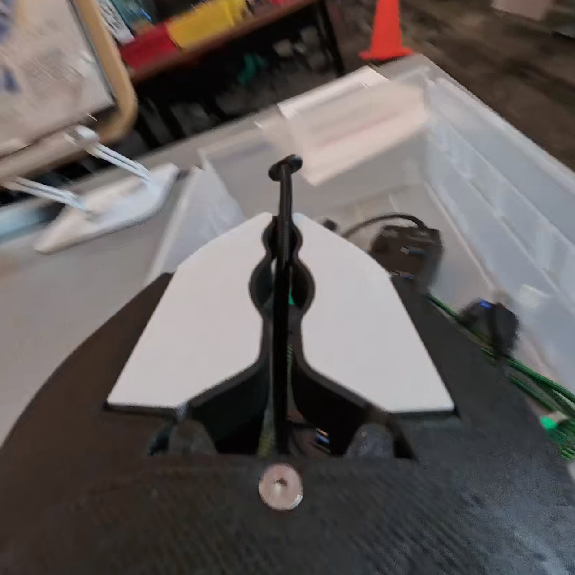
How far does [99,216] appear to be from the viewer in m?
0.567

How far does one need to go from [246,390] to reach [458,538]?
39mm

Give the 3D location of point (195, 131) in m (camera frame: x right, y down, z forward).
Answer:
(-0.713, -1.221, 2.651)

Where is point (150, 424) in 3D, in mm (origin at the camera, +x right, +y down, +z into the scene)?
(-24, 23, 66)

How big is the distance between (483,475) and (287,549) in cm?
3.2

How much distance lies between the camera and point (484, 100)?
5.796 ft

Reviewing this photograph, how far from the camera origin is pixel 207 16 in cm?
145.5

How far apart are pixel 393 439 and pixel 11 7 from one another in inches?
22.60

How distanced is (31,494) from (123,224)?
1.710ft

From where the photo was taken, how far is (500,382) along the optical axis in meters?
0.074

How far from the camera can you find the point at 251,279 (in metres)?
0.095

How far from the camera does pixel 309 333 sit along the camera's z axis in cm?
8.2

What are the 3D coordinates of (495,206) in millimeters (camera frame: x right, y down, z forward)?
(128, -51, 219)

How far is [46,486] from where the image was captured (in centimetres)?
5.8

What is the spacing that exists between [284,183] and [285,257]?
0.037 metres

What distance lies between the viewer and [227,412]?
0.242ft

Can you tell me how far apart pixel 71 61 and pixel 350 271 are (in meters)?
0.473

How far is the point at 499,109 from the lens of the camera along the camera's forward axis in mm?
1664
